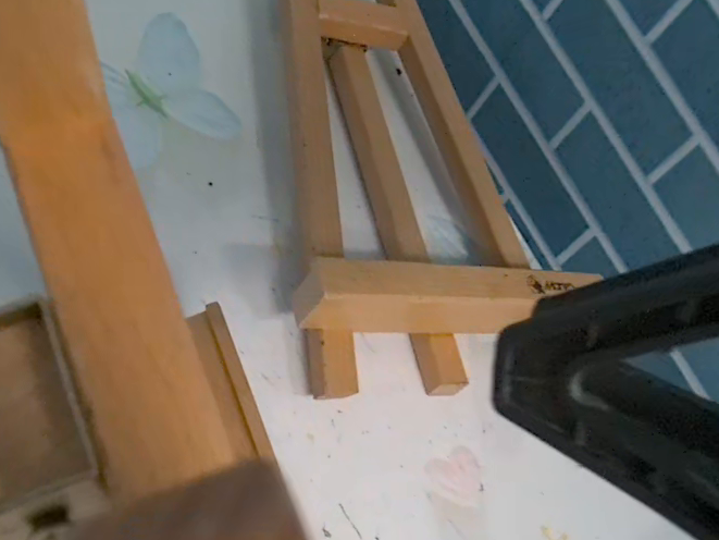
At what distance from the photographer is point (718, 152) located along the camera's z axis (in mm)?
505

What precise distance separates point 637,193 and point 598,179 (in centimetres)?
2.8

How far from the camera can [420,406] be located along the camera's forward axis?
39.5 cm

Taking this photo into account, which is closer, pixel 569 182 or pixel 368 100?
pixel 368 100

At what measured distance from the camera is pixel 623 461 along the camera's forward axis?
0.409 ft

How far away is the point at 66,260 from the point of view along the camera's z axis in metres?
0.075

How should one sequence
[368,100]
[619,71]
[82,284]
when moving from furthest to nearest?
1. [619,71]
2. [368,100]
3. [82,284]

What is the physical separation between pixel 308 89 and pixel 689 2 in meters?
0.232

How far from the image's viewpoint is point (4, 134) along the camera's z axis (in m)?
0.075

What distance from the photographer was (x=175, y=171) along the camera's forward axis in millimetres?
390

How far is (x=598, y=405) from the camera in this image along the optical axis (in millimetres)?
127

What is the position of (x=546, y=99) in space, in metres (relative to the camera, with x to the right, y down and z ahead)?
(0.123, -0.100, 0.567)

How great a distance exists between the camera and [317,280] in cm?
33.5

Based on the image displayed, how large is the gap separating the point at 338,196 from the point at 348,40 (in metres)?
0.101

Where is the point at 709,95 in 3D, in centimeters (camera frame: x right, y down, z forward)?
(20.2, -8.7, 50.2)

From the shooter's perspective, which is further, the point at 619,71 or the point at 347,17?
the point at 619,71

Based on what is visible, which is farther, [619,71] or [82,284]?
[619,71]

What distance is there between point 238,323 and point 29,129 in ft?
0.949

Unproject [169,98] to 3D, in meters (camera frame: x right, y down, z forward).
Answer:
(-0.105, -0.081, 0.415)

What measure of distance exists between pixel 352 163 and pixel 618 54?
0.188 meters

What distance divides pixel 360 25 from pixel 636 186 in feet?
0.683

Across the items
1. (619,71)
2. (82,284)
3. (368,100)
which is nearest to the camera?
(82,284)

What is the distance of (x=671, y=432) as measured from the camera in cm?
12.4
